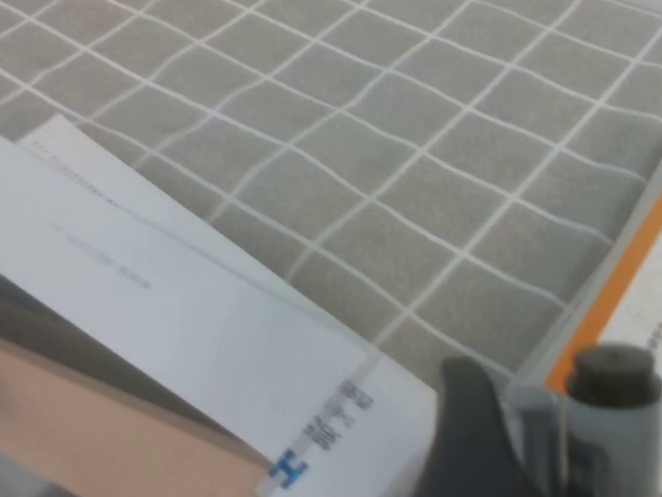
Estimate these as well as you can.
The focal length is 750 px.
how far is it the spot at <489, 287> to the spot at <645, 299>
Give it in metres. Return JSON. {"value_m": 0.054}
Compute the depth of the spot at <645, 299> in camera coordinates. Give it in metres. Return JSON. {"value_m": 0.267}
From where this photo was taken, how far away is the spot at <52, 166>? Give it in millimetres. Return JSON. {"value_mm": 297}
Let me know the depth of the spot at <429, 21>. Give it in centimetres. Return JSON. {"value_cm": 41.1}
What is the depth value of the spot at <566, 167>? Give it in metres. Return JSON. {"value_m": 0.330}
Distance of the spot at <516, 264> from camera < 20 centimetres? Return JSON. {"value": false}
